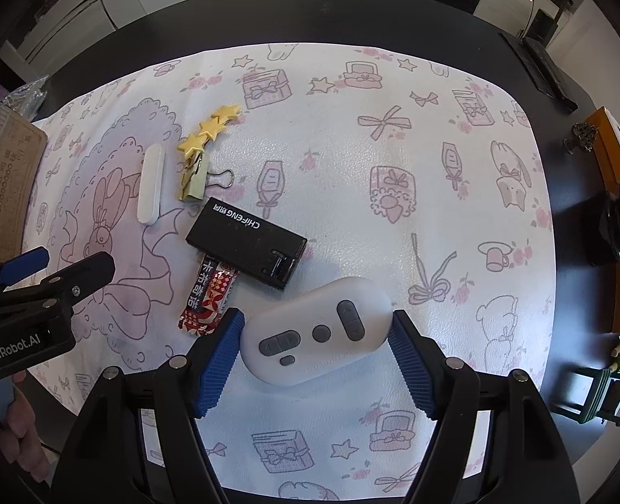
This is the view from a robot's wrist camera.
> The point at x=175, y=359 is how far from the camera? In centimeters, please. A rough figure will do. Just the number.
7
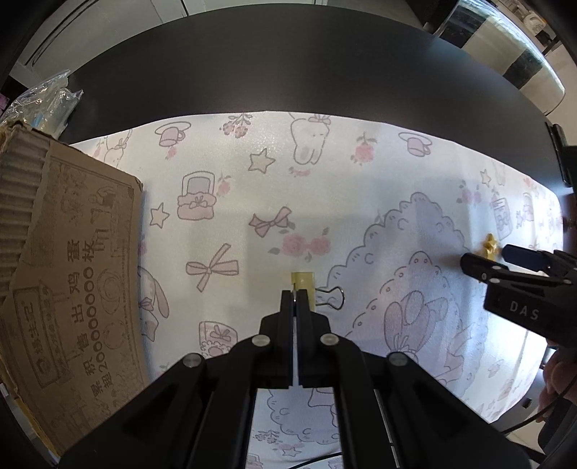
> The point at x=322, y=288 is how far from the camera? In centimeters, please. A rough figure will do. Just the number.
20
